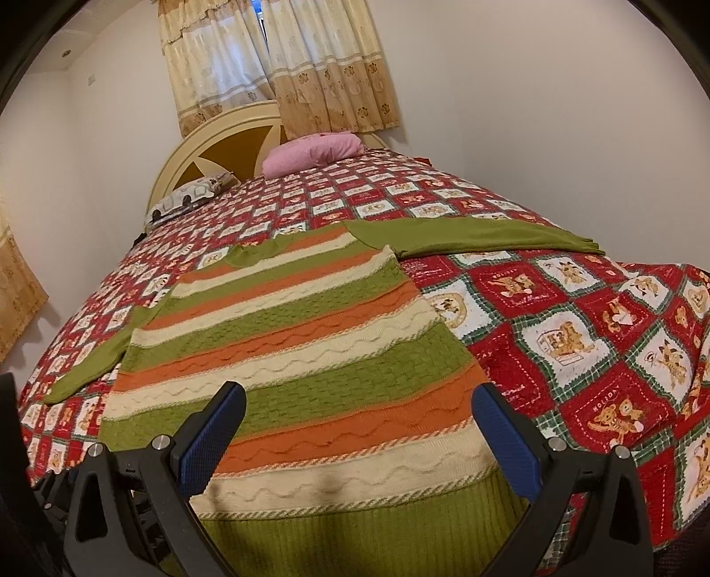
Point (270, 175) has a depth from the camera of 123.8 cm.
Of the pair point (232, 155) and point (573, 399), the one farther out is point (232, 155).
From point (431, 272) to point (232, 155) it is 185.3 cm.
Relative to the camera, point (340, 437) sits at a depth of 17.4 cm.
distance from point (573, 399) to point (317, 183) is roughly 96.6 cm
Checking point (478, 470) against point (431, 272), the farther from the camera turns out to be point (431, 272).
